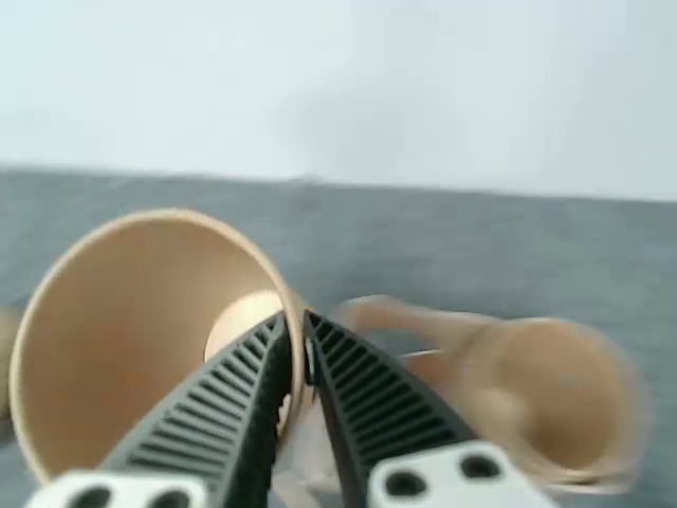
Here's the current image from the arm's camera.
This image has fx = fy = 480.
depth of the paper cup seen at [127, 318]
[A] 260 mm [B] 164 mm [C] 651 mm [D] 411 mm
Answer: B
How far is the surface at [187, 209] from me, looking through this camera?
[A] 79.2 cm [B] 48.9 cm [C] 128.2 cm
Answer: B
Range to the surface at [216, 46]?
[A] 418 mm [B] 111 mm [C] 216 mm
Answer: A
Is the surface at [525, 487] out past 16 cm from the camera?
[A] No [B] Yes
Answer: A
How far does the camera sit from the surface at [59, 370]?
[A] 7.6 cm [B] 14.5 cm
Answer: B
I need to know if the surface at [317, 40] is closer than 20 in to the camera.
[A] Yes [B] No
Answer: A
